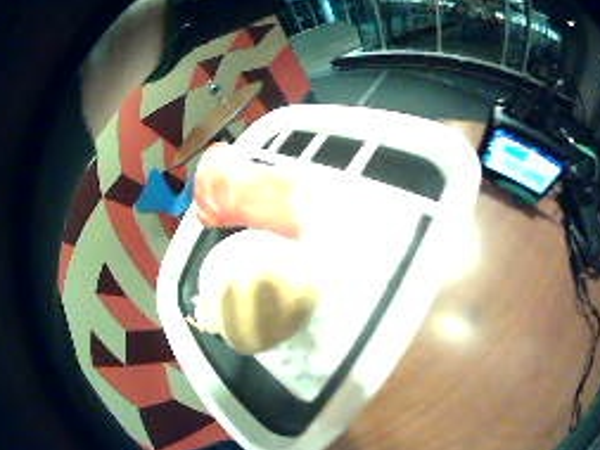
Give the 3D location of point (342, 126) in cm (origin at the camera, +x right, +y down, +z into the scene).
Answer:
(5.1, -12.7, 22.6)

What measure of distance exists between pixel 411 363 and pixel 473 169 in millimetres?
224

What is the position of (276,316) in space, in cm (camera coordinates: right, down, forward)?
(-2.5, 8.6, 17.3)

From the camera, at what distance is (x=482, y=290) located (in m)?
0.15

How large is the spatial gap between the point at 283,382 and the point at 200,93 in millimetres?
2275

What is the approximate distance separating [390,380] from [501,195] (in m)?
0.31

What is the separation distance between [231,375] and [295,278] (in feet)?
0.58

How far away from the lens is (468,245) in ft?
0.62

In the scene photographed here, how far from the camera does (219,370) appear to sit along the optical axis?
208mm

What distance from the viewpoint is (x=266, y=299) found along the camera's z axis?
17.1 centimetres

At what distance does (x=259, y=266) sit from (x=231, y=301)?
4.5 cm

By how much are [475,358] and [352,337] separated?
0.525 ft

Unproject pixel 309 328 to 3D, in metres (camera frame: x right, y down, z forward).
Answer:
(0.006, 0.109, 0.188)

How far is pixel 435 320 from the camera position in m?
0.17

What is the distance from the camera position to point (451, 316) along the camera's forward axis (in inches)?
6.44

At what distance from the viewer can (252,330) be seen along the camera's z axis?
0.536 feet

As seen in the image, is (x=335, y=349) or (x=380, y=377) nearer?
(x=380, y=377)

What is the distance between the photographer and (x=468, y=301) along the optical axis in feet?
0.52

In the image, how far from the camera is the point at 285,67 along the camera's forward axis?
1.46 m

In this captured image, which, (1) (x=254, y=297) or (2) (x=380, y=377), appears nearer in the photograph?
(2) (x=380, y=377)

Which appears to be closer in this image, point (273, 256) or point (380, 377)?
point (380, 377)
